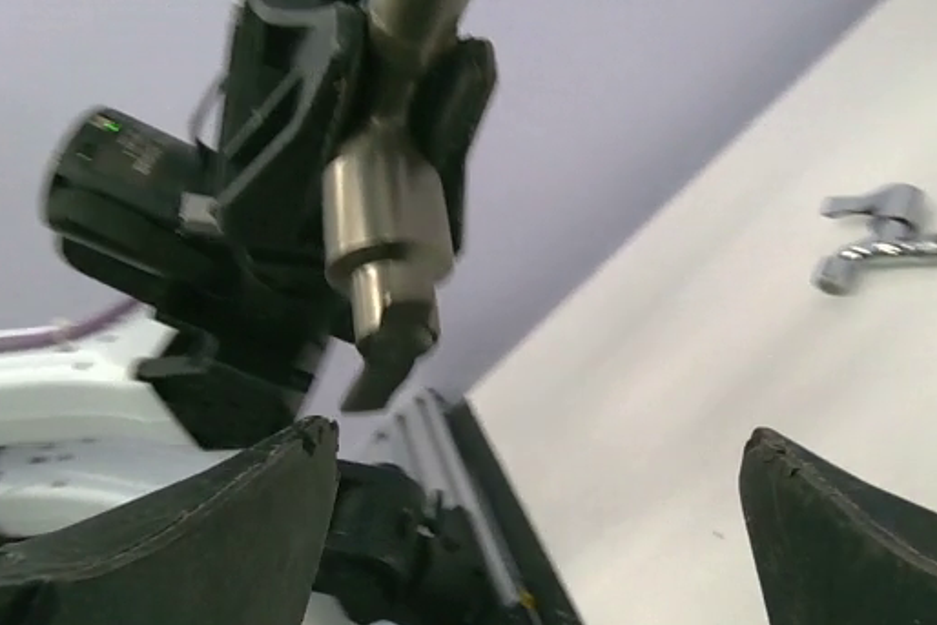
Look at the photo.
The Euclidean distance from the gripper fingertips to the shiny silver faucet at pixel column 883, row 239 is 41 centimetres.
